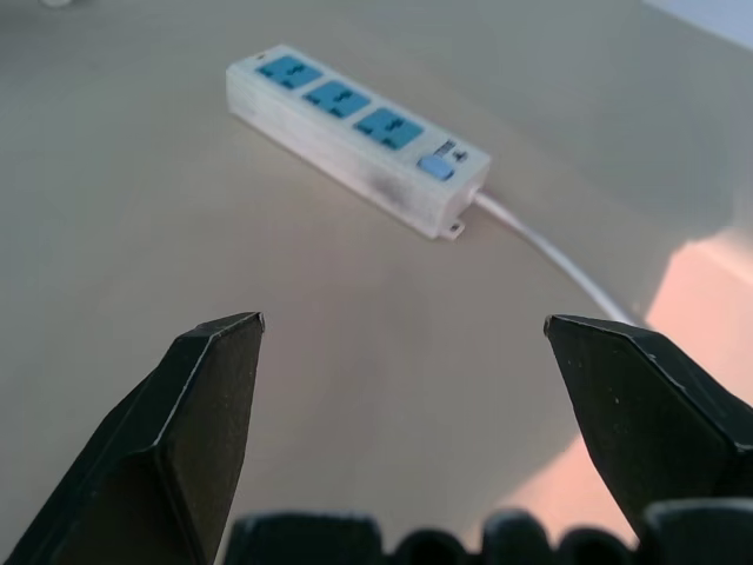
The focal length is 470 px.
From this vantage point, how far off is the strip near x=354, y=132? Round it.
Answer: 28 cm, roughly.
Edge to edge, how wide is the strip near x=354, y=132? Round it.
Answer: Maybe 6 cm.
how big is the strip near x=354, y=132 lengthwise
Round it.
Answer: It's about 18 cm long.
